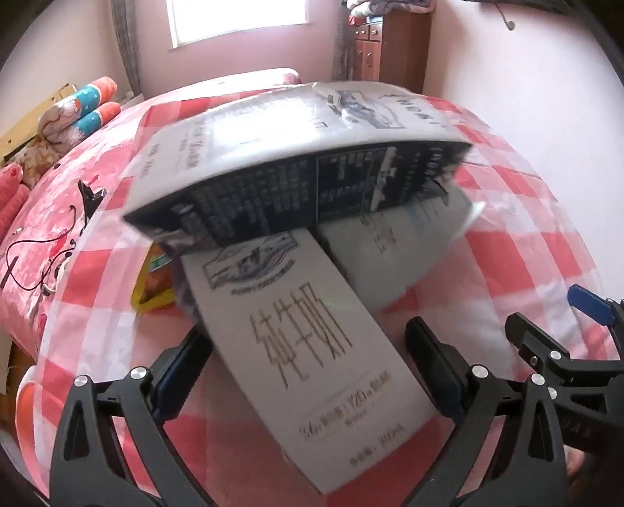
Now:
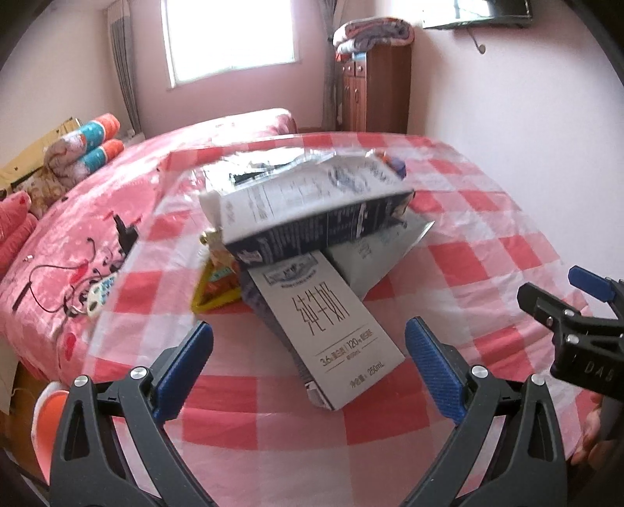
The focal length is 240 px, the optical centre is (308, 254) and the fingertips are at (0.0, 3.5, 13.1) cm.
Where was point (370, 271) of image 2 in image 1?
[391, 275]
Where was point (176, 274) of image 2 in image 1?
[124, 255]
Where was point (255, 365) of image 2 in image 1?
[207, 403]
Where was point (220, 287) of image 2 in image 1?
[161, 281]
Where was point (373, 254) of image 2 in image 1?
[398, 247]
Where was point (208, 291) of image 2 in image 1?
[148, 285]
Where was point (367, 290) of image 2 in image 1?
[384, 302]
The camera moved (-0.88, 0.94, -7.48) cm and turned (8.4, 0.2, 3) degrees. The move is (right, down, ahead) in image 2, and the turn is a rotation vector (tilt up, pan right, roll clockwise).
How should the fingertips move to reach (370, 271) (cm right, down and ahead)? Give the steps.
In image 1: (391, 275)
Lens distortion: small
With the camera's turn undone = (391, 275) rotated by (-8.4, -0.2, -3) degrees = (394, 307)
Shift in y = 307 - 271 = 36 px
Pixels from centre = 307 - 254 = 53 px
Depth = (focal length * move down - pixels from centre * move ahead) / shift = (240 * 0.94 - 53 * (-7.48)) / 36 = (225.6 - (-396.44)) / 36 = 622.04 / 36 = 17.3 cm
Right of the camera = (x - centre x) * depth / focal length = (370 - 308) * 17.3 / 240 = 4.5 cm
Down from the camera = (y - centre y) * depth / focal length = (271 - 254) * 17.3 / 240 = 1.2 cm
Offset = (right, down, depth) - fingertips = (4.5, 1.2, 17.3) - (0.0, 3.5, 13.1) = (4.5, -2.3, 4.2) cm
Is that point where the fingertips would close? no
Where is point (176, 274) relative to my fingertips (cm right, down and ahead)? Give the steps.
In image 1: (124, 255)
Lens distortion: too large to triangulate
Depth ≈ 22.2 cm
Right of the camera ≈ -13.7 cm
Down from the camera ≈ 2.0 cm
Offset = (right, down, depth) - fingertips = (-13.7, 2.0, 22.2) - (0.0, 3.5, 13.1) = (-13.7, -1.5, 9.1) cm
Is that point where the fingertips would close? no
